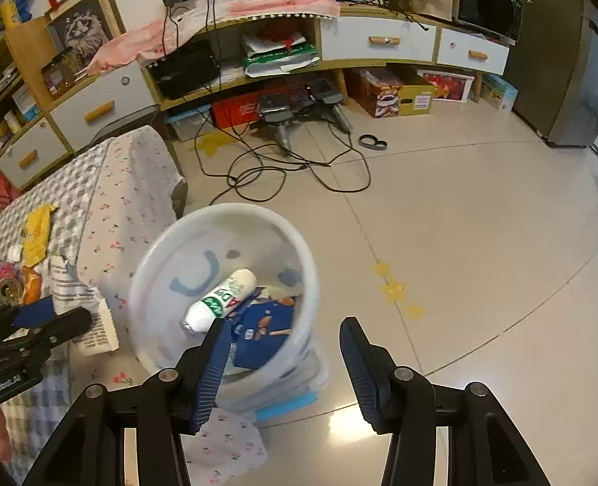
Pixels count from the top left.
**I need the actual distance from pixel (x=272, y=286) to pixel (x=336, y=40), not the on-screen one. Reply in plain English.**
Around 77.7 cm, point to point.

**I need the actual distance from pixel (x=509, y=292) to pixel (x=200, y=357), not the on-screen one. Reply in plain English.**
Around 67.2 cm, point to point.

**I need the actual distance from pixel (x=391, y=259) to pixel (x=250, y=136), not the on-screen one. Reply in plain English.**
Around 60.5 cm, point to point.

